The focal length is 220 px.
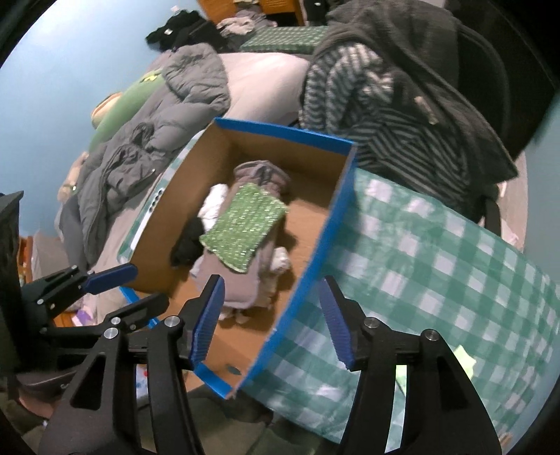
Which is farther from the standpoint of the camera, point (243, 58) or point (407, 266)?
point (243, 58)

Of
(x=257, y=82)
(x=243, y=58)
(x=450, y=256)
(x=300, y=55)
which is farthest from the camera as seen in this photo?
(x=300, y=55)

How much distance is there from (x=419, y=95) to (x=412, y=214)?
0.790 ft

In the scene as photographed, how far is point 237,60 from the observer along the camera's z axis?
1047mm

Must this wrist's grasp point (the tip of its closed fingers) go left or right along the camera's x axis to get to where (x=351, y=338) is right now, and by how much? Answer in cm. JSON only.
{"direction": "right", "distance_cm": 3.0}

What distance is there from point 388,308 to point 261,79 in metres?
1.068

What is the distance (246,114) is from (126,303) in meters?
0.978

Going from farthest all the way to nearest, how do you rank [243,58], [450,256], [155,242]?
[243,58] > [155,242] > [450,256]

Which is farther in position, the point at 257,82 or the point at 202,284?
the point at 257,82

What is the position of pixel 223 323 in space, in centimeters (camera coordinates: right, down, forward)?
(-7.4, 15.0, 30.8)

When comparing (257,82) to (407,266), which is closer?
(407,266)

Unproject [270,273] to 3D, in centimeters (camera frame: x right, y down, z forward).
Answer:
(-0.1, 5.8, 26.9)

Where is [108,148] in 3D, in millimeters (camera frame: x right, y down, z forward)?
(-1060, -512, 1044)

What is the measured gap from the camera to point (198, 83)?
0.803 metres

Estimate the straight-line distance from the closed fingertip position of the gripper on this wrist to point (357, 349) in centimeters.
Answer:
7.1

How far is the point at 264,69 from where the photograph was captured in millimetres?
913

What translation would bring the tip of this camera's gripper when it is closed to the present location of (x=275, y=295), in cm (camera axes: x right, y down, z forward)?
(0.5, 6.1, 16.8)

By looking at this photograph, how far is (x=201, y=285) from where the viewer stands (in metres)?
0.279

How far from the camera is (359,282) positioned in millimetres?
268

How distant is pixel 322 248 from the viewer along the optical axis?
0.233 metres

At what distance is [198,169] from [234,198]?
0.299 feet

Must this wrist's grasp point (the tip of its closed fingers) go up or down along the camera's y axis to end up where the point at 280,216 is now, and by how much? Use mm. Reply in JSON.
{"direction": "up", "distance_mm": 50}

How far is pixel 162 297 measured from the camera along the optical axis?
141 millimetres

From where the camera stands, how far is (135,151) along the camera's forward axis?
824 mm

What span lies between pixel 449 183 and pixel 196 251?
55.3 centimetres

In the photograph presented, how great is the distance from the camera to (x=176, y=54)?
86.0cm

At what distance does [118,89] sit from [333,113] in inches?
75.68
